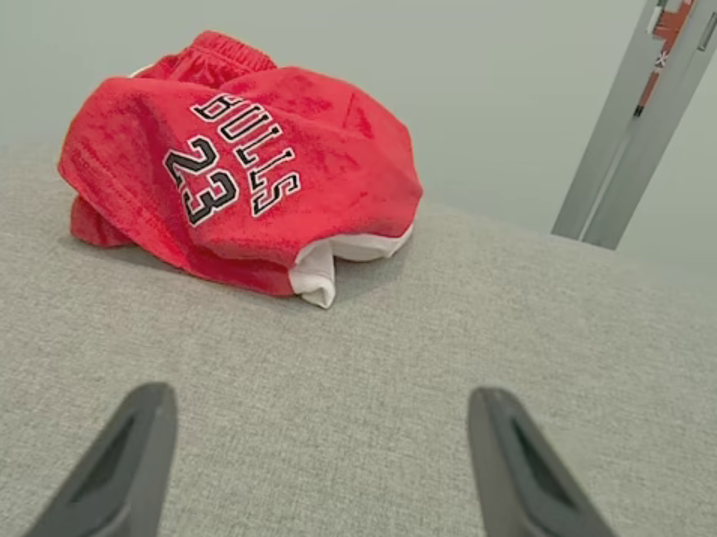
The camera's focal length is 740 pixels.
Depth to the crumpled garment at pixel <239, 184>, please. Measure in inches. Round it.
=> about 14 inches
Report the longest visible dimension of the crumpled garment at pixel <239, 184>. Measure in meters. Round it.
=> about 0.17 meters
